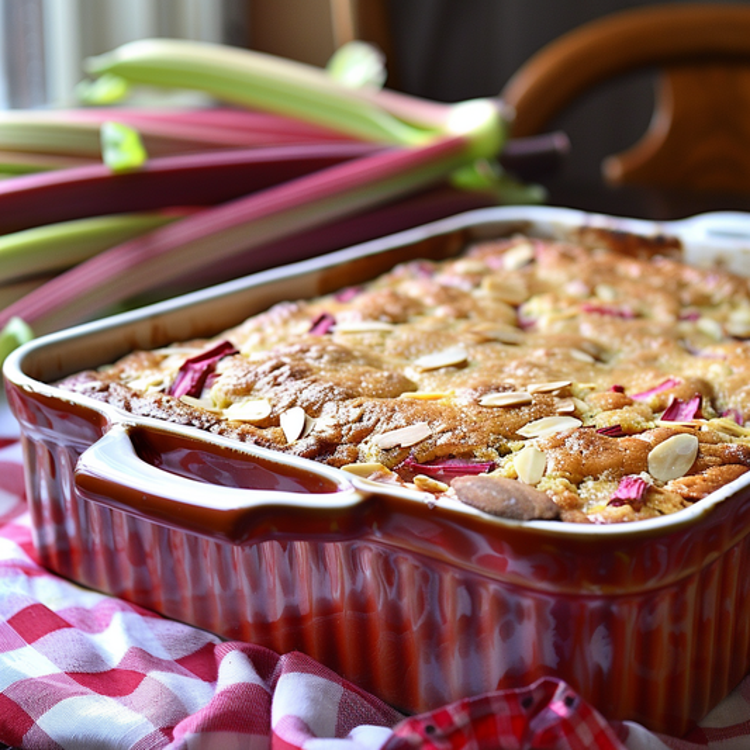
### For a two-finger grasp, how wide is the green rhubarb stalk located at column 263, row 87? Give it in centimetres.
That'd be about 2.9 centimetres.

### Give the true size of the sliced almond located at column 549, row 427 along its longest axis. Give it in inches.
About 0.8 inches, I think.

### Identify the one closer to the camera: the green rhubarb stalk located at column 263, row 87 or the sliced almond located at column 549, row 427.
It's the sliced almond.

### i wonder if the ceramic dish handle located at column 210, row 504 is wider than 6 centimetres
no

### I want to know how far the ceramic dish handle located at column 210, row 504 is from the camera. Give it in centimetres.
I'd say 38.1 centimetres.

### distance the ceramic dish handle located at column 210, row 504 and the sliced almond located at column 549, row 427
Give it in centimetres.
Somewhere around 12.0 centimetres.

